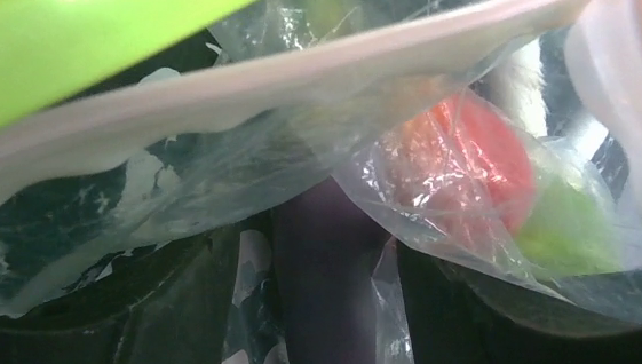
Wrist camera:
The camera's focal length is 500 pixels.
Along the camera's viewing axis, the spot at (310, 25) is 0.138 m out.
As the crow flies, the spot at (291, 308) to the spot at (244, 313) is 0.025 m.
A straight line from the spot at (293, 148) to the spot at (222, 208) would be 0.029 m long.
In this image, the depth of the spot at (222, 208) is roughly 0.136 m.
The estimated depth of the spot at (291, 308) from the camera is 0.150 m.
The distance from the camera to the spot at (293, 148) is 0.121 m.
